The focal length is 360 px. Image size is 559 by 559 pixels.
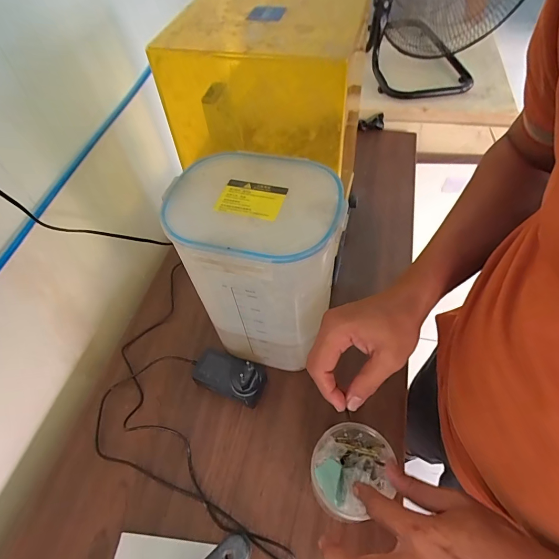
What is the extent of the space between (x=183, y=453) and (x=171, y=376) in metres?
0.110

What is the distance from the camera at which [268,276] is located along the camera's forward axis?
33.2 cm

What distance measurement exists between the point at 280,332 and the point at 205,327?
0.641 ft

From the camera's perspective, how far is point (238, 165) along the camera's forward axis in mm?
392

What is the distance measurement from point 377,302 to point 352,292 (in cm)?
24.3

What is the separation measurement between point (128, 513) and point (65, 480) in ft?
0.300

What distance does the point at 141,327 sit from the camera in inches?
24.93

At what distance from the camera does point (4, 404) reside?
0.487 m

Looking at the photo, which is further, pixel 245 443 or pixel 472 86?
pixel 472 86

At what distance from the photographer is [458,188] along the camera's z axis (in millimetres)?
986

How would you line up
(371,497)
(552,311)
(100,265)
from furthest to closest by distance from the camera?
1. (100,265)
2. (371,497)
3. (552,311)

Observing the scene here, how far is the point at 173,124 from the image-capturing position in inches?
18.56

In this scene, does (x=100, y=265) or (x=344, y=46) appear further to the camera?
(x=100, y=265)

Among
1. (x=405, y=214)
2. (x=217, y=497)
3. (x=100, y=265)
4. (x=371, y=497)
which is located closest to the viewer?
(x=371, y=497)

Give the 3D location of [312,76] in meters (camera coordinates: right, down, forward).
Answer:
(0.033, -0.198, 0.352)

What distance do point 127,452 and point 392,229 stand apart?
0.577m

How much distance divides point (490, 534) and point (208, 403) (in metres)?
0.358

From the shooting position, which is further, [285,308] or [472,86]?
[472,86]

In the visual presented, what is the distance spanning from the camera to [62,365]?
1.813 ft

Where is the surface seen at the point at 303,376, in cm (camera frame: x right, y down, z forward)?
(3.6, 14.4, 53.6)

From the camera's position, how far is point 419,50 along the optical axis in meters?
0.956

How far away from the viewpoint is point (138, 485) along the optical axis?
0.460 metres

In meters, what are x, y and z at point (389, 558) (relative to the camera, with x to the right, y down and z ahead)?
(0.086, 0.219, 0.283)
